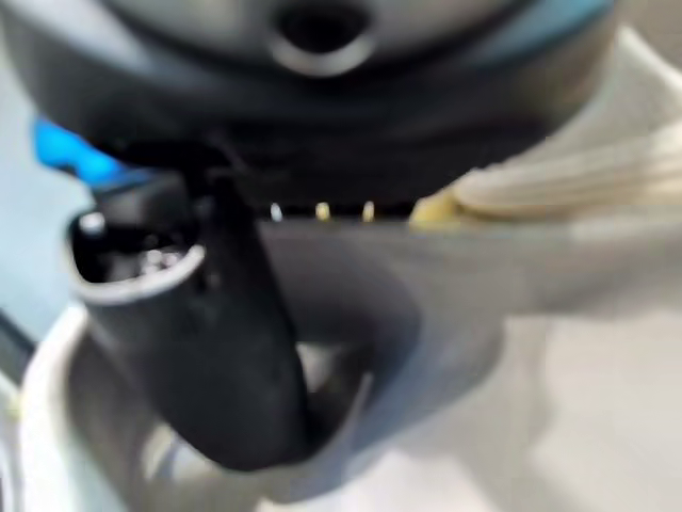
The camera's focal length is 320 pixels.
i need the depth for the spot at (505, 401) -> around 3.8 in
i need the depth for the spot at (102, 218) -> around 2.4 in
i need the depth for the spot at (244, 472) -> around 3.6 in
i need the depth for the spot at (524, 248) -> around 4.0 in
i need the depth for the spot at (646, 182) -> around 4.2 in
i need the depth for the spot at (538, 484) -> around 3.3 in
